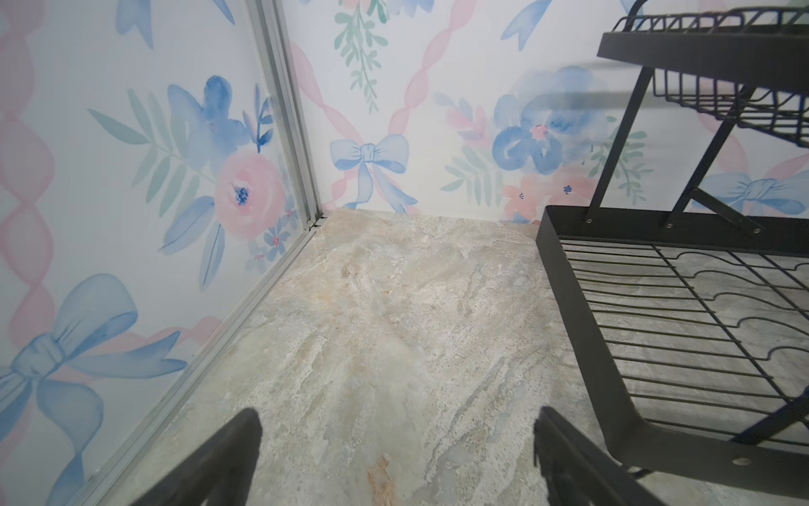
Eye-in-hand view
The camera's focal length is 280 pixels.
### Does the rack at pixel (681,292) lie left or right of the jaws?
Right.

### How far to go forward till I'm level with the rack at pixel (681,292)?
22.2 centimeters.

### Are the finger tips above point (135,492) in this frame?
Yes.

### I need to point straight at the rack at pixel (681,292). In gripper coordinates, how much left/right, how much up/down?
33.9 centimeters right, 10.0 centimeters down.

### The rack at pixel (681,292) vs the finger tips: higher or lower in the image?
Higher.

